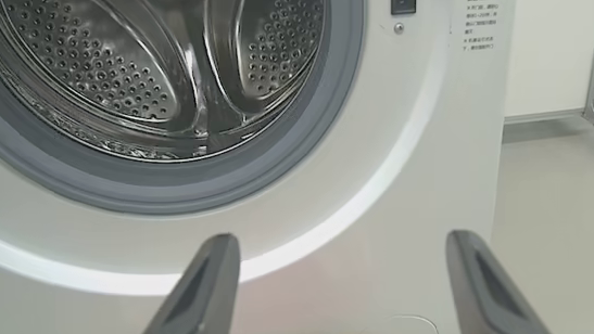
Q: how far is it point x=397, y=201 to point x=10, y=176
Give it in millimeters. Answer in a sentence.
A: The distance from point x=397, y=201 to point x=10, y=176 is 314 millimeters.
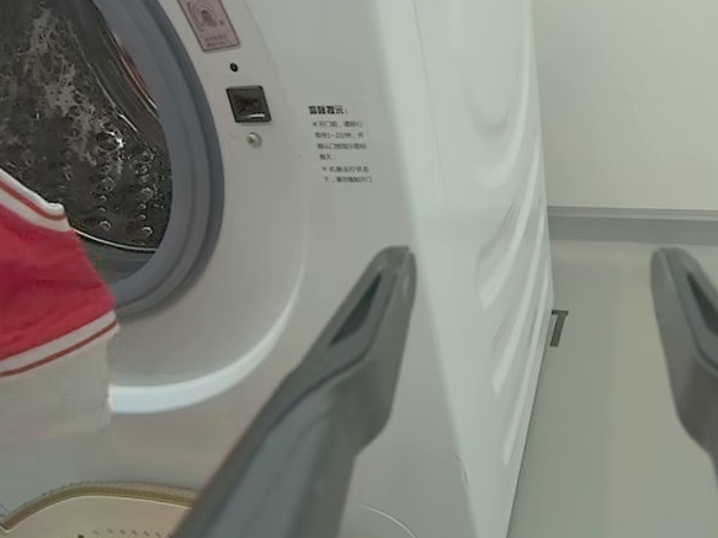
Q: how far is it point x=703, y=335 to point x=641, y=351
Give it in millimeters. Answer in a sentence.
A: The distance from point x=703, y=335 to point x=641, y=351 is 725 millimeters.
